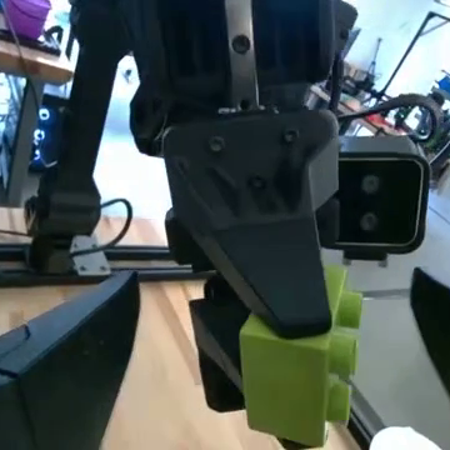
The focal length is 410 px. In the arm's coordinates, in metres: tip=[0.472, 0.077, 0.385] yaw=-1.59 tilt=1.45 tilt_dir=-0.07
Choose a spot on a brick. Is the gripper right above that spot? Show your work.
Brick: at (301, 368)
Going straight down, the gripper lands at: (287, 293)
Error right in the image ≈ 0.002 m
Error up in the image ≈ -0.023 m
Image right, in the arm's axes = (cos(yaw), sin(yaw)) = (cos(-1.59), sin(-1.59)) = (-0.019, -1.000)
Image up, in the arm's axes = (-sin(yaw), cos(yaw)) = (1.000, -0.019)
Move = error right × image right + error up × image up = 0.002 × (-0.019, -1.000) + (-0.023) × (1.000, -0.019) = (-0.023, -0.002) m
New position = tip + move = (0.472, 0.077) + (-0.023, -0.002) = (0.449, 0.075) m
Length of the move = √((-0.023)² + (-0.002)²) = 0.023 m
Lined up (within 0.02 m)? 0.023 ≥ 0.02, so no
